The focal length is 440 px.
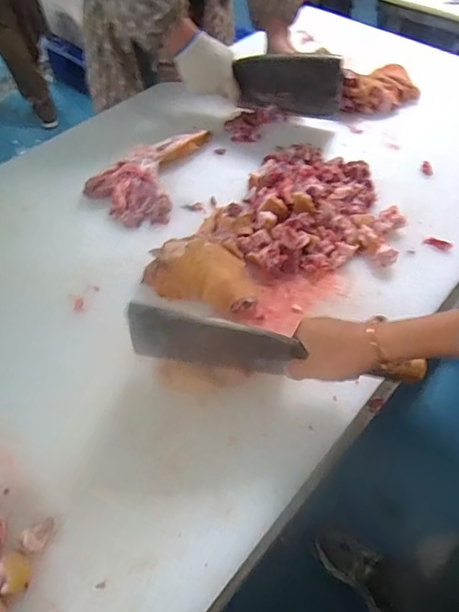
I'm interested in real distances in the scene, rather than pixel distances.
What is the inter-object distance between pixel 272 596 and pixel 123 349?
89.1 cm

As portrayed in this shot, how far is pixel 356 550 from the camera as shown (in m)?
1.124

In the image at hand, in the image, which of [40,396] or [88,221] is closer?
[40,396]

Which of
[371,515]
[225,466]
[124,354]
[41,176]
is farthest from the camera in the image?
[371,515]

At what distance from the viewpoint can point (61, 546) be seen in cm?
46.1

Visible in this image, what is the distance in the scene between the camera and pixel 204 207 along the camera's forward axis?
76.3cm

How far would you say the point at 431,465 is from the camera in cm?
94.1

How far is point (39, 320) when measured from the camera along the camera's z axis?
0.627 meters

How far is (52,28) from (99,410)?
2.229m

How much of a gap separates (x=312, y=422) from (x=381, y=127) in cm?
66.0

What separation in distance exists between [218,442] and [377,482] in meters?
0.607

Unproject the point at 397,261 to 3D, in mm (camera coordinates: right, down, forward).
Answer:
(266, -70, 701)

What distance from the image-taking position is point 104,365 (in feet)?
1.908

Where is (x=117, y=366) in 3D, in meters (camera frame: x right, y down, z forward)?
(-0.147, 0.079, 0.578)

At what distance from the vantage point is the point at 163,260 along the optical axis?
0.652m

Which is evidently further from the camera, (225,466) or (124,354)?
(124,354)

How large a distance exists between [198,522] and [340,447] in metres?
0.189

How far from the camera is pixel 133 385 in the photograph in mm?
563

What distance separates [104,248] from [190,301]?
0.596ft

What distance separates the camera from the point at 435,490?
0.937 m

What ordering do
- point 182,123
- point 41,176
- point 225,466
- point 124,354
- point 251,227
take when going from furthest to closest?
point 182,123 → point 41,176 → point 251,227 → point 124,354 → point 225,466

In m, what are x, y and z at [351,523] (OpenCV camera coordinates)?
(0.298, 0.529, 1.076)

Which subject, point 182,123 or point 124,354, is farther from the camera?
point 182,123
